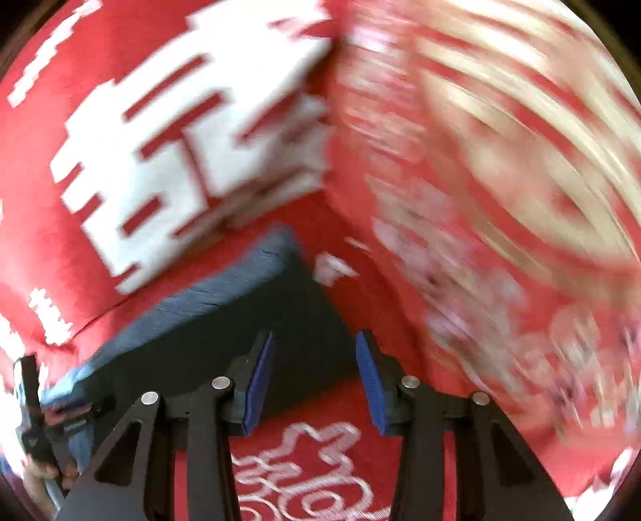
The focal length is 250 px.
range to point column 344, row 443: 16.1 centimetres
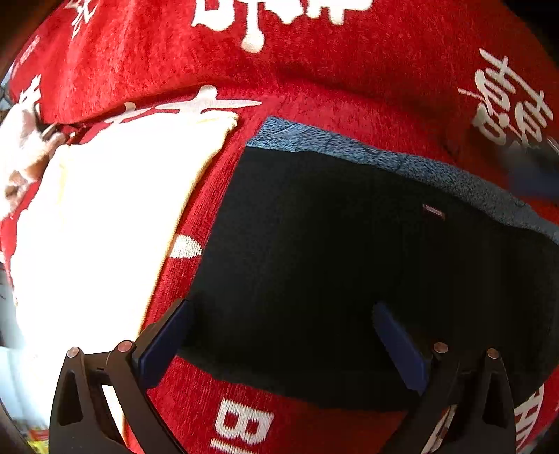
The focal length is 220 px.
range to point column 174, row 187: 16.0 centimetres
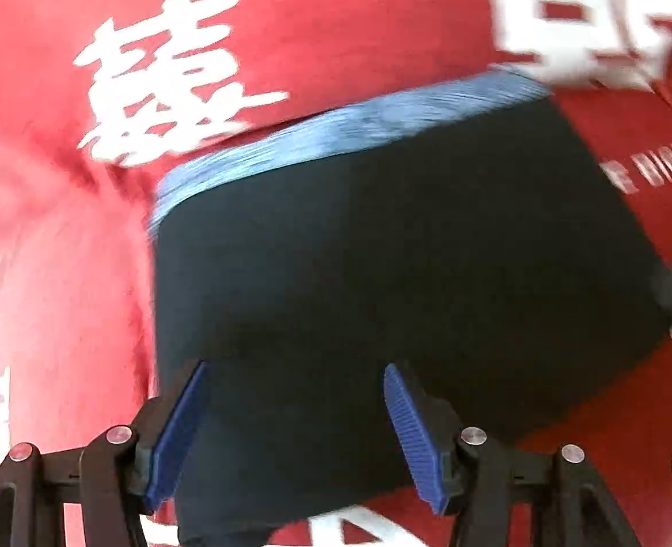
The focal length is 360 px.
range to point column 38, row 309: 25.9 centimetres
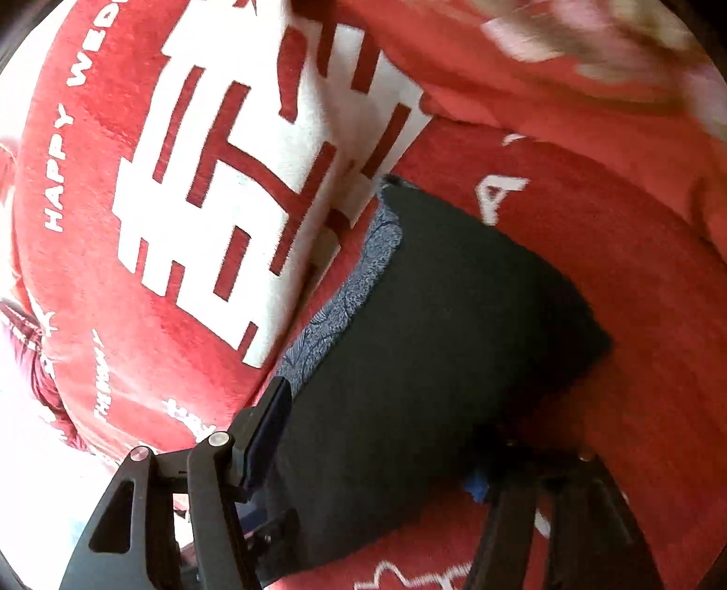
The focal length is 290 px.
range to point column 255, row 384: 32.3 centimetres
